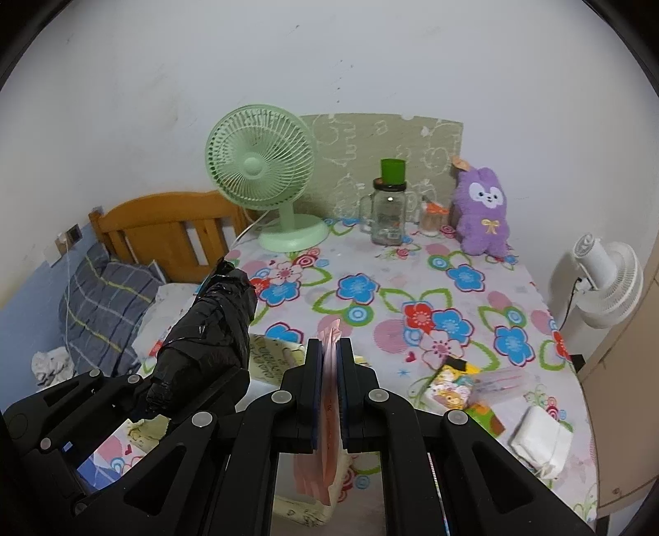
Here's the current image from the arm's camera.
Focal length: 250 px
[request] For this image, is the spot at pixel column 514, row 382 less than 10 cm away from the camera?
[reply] no
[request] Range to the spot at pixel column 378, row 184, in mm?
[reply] 478 mm
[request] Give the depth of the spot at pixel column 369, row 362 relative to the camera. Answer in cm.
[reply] 32.5 cm
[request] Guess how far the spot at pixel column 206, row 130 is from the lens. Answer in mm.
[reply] 569 mm
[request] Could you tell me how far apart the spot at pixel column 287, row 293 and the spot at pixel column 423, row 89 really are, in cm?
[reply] 54.9 cm
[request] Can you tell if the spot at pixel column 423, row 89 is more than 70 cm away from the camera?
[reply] no
